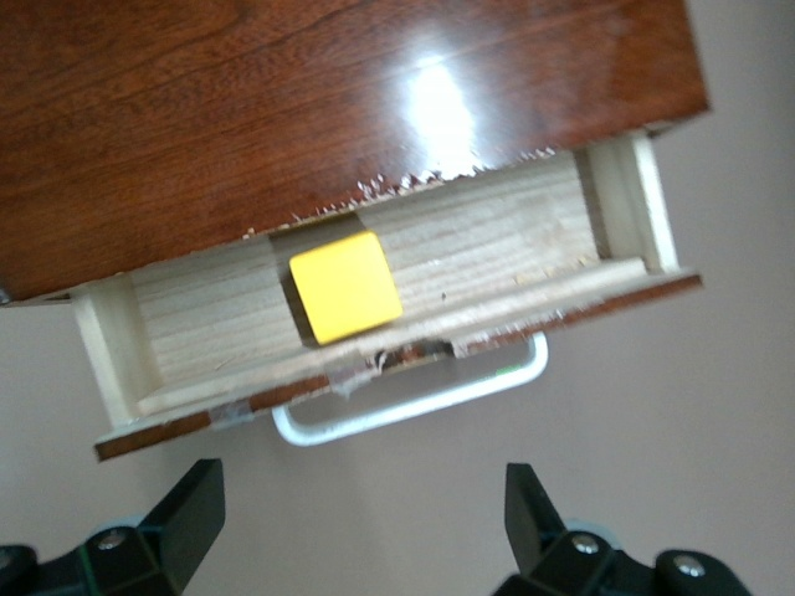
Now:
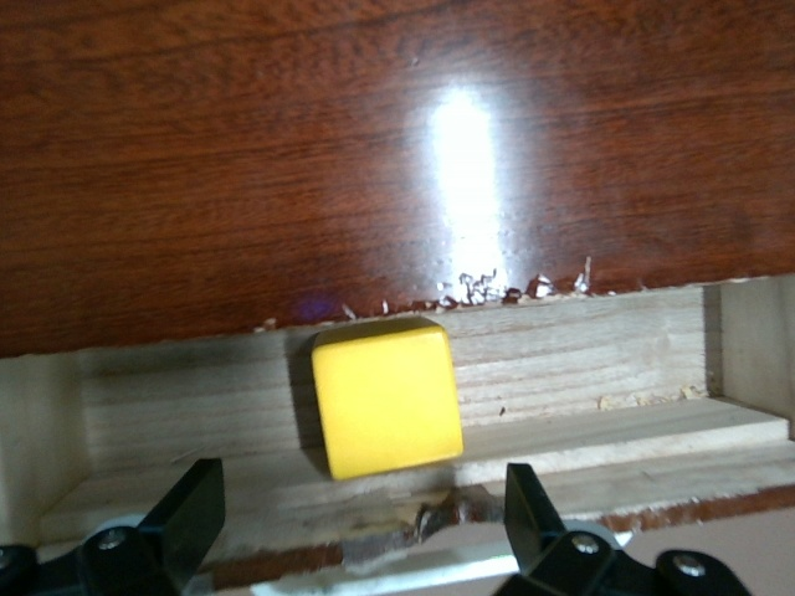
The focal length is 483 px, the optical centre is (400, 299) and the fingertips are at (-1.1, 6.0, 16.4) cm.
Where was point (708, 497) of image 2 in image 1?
[569, 310]
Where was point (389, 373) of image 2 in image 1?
[341, 266]
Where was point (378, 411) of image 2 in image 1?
[339, 293]
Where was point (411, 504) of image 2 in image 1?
[373, 352]
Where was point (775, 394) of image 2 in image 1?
[634, 243]
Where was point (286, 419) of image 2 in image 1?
[288, 326]
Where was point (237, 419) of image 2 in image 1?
[255, 332]
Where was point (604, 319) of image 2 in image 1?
[507, 216]
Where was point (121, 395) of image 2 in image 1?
[173, 328]
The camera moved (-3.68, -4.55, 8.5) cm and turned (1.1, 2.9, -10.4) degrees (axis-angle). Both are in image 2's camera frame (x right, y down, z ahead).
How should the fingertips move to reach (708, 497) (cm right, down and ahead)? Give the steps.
In image 1: (569, 310)
Lens distortion: small
With the camera's turn undone = (569, 310) rotated by (-1.1, -2.9, 10.4) degrees = (537, 347)
Disparity in x = 537 - 708 = -171 px
Pixels from centre = 537 - 400 = 137 px
Depth = (focal length * move right - pixels from centre * move ahead) / disparity = (483 * (-3.68) - 137 * 8.5) / (-171) = (-1777.44 - 1164.5) / (-171) = -2941.94 / (-171) = 17.2 cm
Right of the camera = (x - centre x) * depth / focal length = (708 - 400) * 17.2 / 483 = 11.0 cm
Down from the camera = (y - centre y) * depth / focal length = (497 - 299) * 17.2 / 483 = 7.1 cm
From the fingertips = (right, down, depth) - fingertips = (11.0, 7.1, 17.2) - (-1.1, 6.0, 16.4) = (12.1, 1.1, 0.8) cm
If I closed now, would that point be between the fingertips? no
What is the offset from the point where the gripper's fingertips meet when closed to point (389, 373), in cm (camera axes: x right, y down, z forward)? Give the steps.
In image 1: (341, 266)
Lens distortion: small
With the camera's turn undone = (341, 266) rotated by (-1.1, -2.9, 10.4) degrees = (322, 263)
Disparity in y = 263 - 373 = -110 px
Pixels from centre = 263 - 299 = -36 px
Depth = (focal length * move down - pixels from centre * move ahead) / disparity = (483 * (-4.55) - (-36) * 8.5) / (-110) = (-2197.65 - (-306)) / (-110) = -1891.65 / (-110) = 17.2 cm
Right of the camera = (x - centre x) * depth / focal length = (389 - 400) * 17.2 / 483 = -0.4 cm
Down from the camera = (y - centre y) * depth / focal length = (373 - 299) * 17.2 / 483 = 2.6 cm
From the fingertips = (right, down, depth) - fingertips = (-0.4, 2.6, 17.2) - (-1.1, 6.0, 16.4) = (0.7, -3.4, 0.8) cm
If I closed now, would that point be between the fingertips? no
